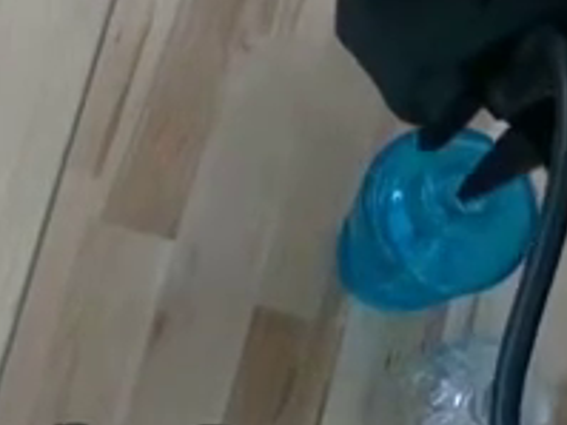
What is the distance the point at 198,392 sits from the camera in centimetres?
42.7

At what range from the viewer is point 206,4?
0.49 meters

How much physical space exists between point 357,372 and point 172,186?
0.12 metres

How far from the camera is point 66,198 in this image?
1.459ft

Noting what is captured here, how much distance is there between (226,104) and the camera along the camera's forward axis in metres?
0.47

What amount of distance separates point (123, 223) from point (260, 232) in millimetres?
66

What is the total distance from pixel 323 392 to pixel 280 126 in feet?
0.44

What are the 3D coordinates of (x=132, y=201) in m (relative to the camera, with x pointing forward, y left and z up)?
(0.451, 0.074, 0.006)

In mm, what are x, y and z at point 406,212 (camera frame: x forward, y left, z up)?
(386, -45, -1)

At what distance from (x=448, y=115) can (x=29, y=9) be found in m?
0.14

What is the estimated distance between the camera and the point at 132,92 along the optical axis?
46.8 cm

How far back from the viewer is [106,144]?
1.500 feet

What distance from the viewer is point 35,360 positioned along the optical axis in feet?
1.37

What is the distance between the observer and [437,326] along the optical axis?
1.506ft

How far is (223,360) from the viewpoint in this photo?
43.4 centimetres

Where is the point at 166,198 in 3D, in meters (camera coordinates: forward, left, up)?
(0.454, 0.058, 0.007)
